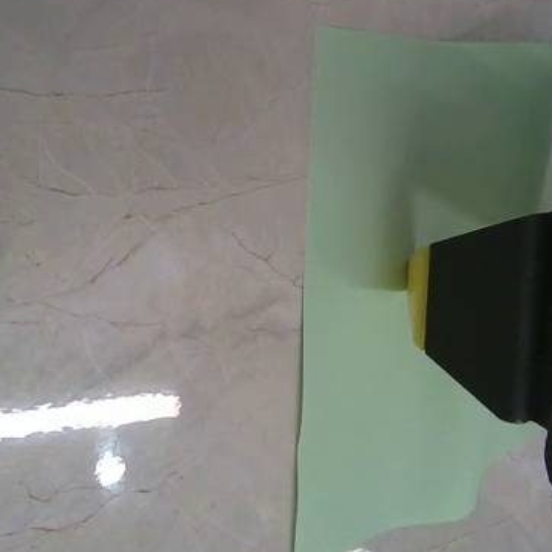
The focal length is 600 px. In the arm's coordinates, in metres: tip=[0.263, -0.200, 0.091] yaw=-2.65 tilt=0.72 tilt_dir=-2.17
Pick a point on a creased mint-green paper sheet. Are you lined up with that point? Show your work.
Creased mint-green paper sheet: pixel (441, 139)
Going straight down, the gripper lands at: (68, 308)
Error right in the picture ≈ 0.146 m
Error up in the picture ≈ 0.038 m
Picture right, in the arm's axes = (cos(yaw), sin(yaw)) = (cos(-2.65), sin(-2.65)) = (-0.882, -0.472)
Picture up, in the arm's axes = (-sin(yaw), cos(yaw)) = (0.472, -0.882)
Move = error right × picture right + error up × picture up = 0.146 × (-0.882, -0.472) + 0.038 × (0.472, -0.882) = (-0.111, -0.102) m
Goal = tip + move = (0.263, -0.200) + (-0.111, -0.102) = (0.152, -0.302) m
Distance to move = √((-0.111)² + (-0.102)²) = 0.151 m
Lined up (within 0.02 m)? 0.151 ≥ 0.02, so no
